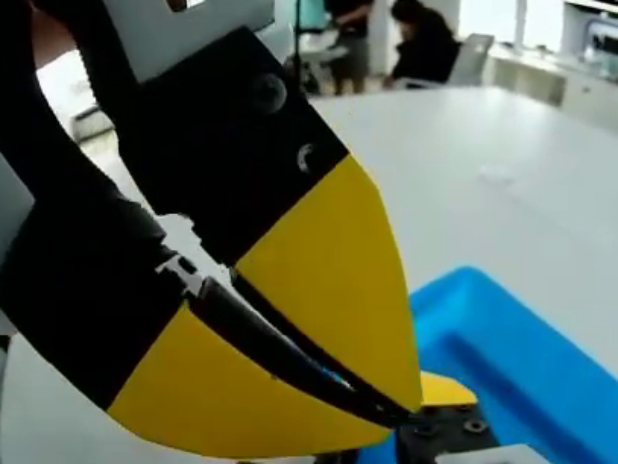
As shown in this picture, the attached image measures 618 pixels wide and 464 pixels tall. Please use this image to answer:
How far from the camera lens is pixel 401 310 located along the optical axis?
4.9cm

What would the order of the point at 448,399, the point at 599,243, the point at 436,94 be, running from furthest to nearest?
the point at 436,94 > the point at 599,243 > the point at 448,399

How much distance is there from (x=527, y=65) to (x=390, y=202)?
2695 mm

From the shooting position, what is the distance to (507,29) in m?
2.99

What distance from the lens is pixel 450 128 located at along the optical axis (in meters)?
0.51

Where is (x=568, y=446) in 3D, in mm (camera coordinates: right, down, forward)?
(135, 129, 106)

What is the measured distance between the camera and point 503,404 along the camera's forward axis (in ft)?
0.47

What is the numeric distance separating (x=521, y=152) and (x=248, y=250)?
1.715ft

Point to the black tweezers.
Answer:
(284, 355)

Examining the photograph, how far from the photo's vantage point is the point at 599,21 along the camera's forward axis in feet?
7.77

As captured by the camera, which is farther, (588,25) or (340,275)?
(588,25)

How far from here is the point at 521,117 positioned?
22.11 inches

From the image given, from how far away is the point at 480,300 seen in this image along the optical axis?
16.5cm

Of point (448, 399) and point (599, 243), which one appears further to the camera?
point (599, 243)

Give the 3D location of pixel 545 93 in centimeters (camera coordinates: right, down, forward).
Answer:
(187.3, -113.2, 190.4)

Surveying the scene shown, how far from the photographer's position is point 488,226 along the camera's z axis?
28.2 centimetres

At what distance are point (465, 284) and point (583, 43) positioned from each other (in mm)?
5282

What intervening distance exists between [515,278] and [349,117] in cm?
44.2
